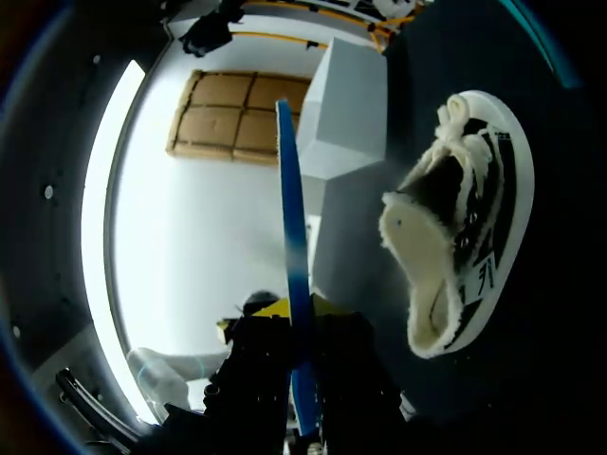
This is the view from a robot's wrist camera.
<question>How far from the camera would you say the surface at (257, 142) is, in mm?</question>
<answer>1350 mm</answer>
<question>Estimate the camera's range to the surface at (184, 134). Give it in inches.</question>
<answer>48.9 in</answer>
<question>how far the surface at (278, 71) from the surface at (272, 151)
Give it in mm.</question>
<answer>775 mm</answer>
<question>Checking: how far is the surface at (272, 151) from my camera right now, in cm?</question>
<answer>136.9 cm</answer>
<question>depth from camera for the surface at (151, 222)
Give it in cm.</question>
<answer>131.6 cm</answer>
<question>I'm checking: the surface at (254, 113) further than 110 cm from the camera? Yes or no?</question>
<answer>yes</answer>
